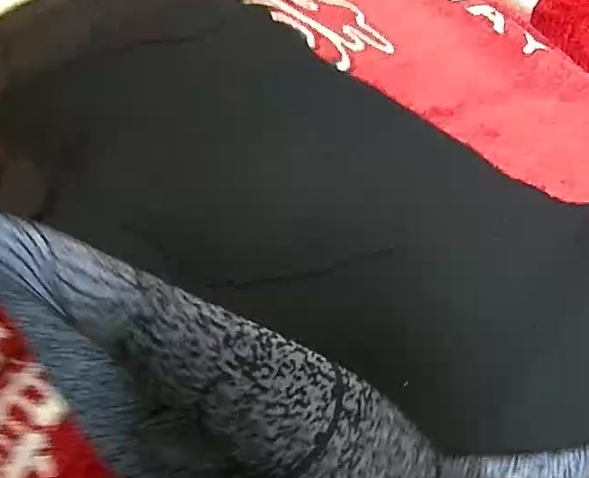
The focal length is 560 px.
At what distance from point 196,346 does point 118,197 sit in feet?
0.300

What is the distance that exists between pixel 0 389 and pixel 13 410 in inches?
0.40

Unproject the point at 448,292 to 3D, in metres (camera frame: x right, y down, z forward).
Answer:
(0.048, 0.016, 0.168)

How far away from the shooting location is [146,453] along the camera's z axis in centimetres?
14.0

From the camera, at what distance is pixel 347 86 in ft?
0.755

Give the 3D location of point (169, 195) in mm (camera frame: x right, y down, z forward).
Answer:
(-43, -16, 188)

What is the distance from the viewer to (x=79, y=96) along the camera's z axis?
0.696 ft

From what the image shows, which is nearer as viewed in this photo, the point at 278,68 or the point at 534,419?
the point at 534,419

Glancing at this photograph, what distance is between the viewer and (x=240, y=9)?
0.829 ft

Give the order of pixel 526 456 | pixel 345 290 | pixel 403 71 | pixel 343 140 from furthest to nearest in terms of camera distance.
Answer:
pixel 403 71 > pixel 343 140 > pixel 345 290 > pixel 526 456

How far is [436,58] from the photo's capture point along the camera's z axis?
37.0 cm

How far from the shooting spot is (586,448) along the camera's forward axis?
14.0cm

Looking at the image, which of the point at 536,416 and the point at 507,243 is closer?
the point at 536,416

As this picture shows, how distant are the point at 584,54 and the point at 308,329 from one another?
0.405 metres

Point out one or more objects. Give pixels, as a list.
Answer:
- pants [304, 427]

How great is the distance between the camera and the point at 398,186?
0.196m

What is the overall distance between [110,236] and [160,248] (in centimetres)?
1.9

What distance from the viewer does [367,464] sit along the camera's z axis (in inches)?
4.63
